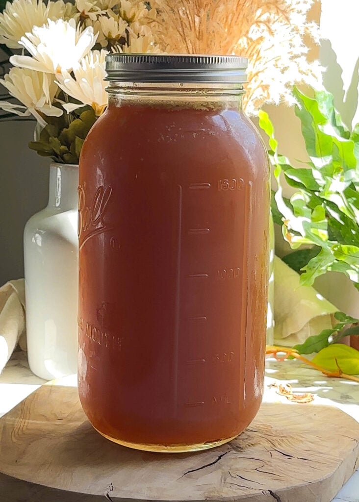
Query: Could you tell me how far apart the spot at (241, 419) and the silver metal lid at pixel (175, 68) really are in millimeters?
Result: 227 millimeters
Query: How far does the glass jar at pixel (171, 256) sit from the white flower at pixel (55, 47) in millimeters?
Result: 208 millimeters
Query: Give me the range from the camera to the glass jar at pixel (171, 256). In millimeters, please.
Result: 682 millimeters
